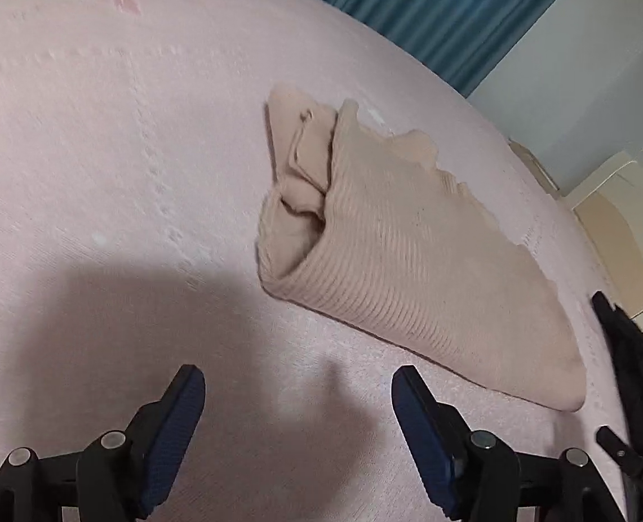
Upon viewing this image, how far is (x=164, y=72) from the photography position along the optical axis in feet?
0.77

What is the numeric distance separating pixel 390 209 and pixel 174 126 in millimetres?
152

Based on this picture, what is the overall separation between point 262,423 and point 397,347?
0.09 meters

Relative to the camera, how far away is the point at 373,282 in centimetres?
17.1

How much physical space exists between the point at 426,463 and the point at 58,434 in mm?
114

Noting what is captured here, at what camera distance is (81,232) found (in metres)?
0.13

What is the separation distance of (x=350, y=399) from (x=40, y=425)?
0.427ft

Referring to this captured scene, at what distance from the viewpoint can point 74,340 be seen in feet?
0.33

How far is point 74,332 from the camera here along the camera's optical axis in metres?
0.10

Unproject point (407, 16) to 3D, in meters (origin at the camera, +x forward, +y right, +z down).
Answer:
(1.583, 0.505, -1.399)

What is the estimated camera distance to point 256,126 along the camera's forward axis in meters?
0.25

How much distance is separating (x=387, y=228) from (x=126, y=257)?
0.481ft

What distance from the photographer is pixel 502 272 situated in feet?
1.01

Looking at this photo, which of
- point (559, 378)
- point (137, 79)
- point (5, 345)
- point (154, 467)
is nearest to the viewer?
point (154, 467)

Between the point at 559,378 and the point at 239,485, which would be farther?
the point at 559,378

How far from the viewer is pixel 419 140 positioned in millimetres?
351

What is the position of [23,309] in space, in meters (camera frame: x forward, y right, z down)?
(0.094, -0.110, 0.016)

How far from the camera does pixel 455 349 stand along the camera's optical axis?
193 mm

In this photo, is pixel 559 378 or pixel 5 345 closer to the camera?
pixel 5 345

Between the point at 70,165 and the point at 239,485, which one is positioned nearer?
the point at 239,485

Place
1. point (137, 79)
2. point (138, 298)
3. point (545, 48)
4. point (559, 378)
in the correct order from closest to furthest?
point (138, 298), point (137, 79), point (559, 378), point (545, 48)

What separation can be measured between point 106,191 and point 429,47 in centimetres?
212.4

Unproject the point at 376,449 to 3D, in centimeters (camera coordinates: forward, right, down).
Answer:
(14.3, 2.7, 8.6)
